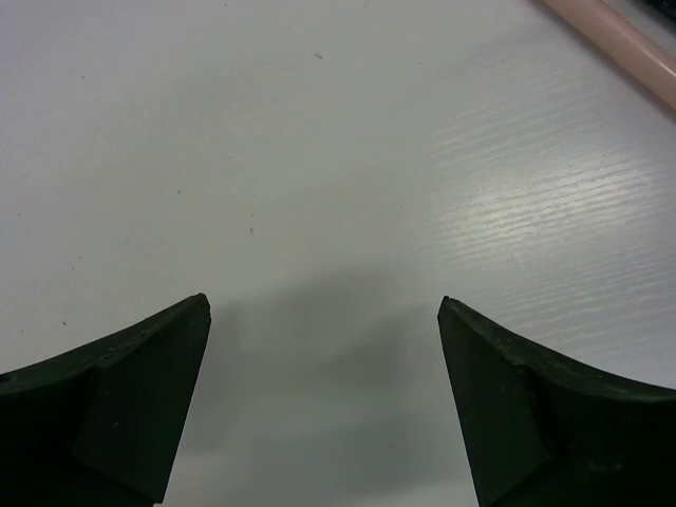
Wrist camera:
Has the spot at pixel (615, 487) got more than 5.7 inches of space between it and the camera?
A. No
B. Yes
A
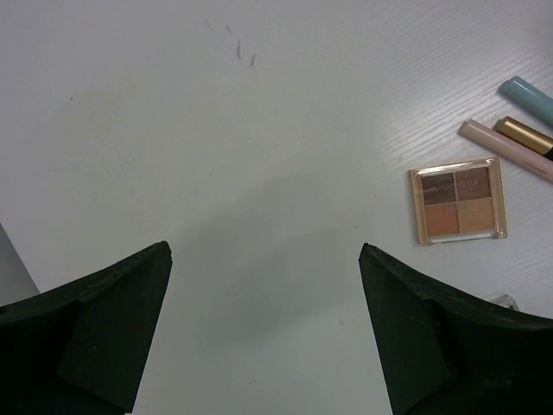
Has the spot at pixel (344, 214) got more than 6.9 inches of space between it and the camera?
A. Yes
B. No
A
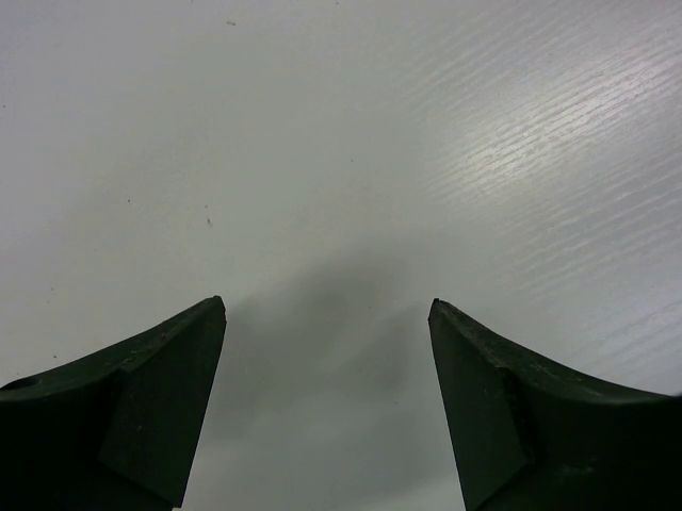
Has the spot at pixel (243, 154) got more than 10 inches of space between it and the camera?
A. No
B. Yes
A
